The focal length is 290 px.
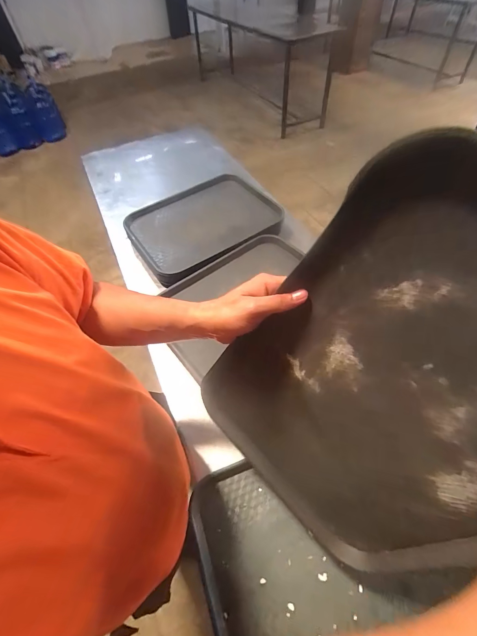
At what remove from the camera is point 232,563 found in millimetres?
476

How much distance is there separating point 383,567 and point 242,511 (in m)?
0.23

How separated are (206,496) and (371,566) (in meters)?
0.27

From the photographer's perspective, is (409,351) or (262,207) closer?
(409,351)

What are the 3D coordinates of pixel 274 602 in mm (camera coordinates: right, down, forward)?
(54, 423, 439)

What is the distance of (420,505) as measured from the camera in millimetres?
328

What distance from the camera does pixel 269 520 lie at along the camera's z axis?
1.668 ft

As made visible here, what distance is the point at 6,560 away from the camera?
0.18 m

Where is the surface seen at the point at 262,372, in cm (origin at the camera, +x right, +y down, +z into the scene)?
(3.3, 7.6, 40.8)

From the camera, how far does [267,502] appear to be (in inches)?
20.59

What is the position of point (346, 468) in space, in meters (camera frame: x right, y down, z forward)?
(0.138, 0.193, 0.377)

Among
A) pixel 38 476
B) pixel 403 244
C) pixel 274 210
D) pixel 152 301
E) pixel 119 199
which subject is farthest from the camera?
pixel 119 199

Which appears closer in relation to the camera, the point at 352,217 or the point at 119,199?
the point at 352,217

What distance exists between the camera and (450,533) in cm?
31.7

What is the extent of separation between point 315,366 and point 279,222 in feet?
2.12

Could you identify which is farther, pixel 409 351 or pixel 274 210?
pixel 274 210

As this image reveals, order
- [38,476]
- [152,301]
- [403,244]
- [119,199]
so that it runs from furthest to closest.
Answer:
[119,199], [152,301], [403,244], [38,476]

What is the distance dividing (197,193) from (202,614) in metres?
1.51

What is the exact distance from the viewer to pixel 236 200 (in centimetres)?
101.6

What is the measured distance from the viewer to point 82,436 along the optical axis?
0.26 meters

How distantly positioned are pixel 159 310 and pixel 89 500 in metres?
0.21

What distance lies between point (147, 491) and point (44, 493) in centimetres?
14.5

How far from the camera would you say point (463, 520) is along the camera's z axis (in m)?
0.31
